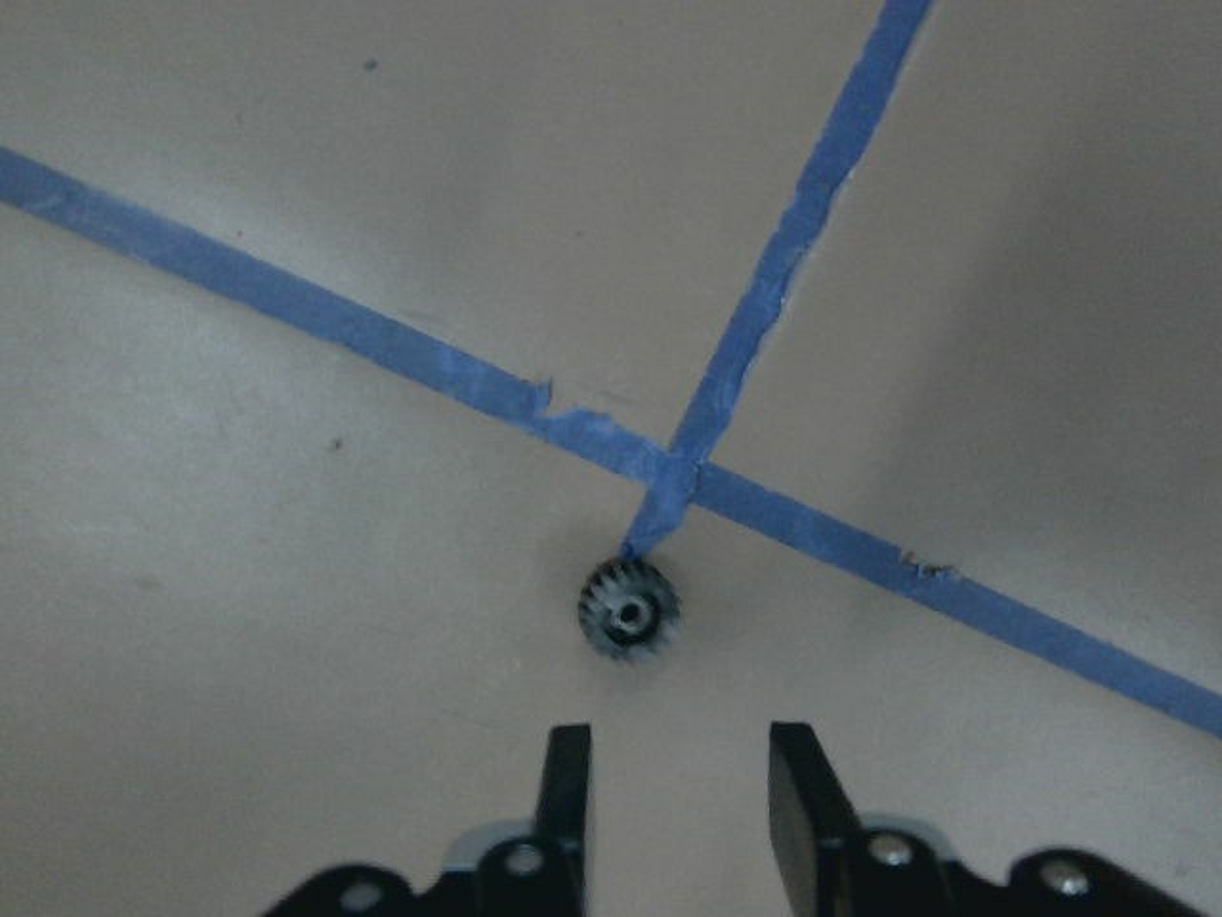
- I'm about to grab the gear. How wide is it?
- 2.2 cm
